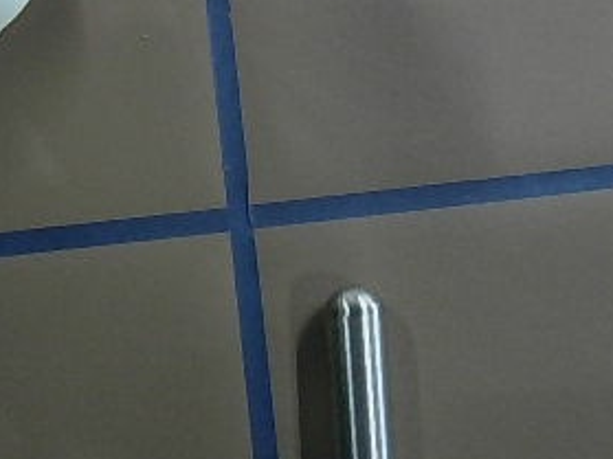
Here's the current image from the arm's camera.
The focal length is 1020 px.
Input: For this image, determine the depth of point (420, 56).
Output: Point (420, 56) sits about 419 mm away.
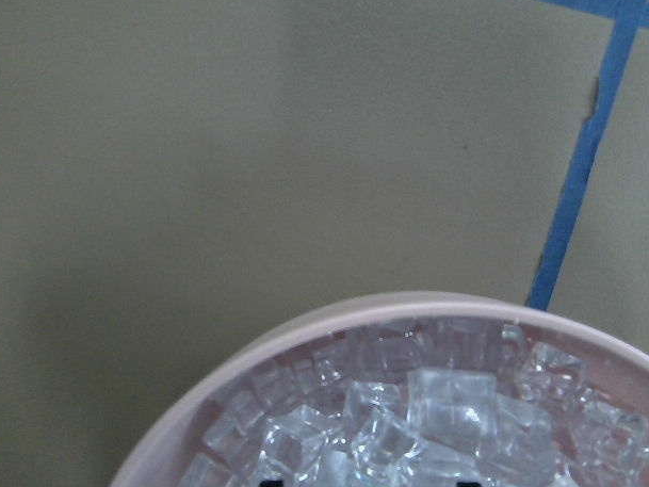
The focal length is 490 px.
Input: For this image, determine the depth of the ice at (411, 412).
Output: The ice at (411, 412) sits about 164 mm away.
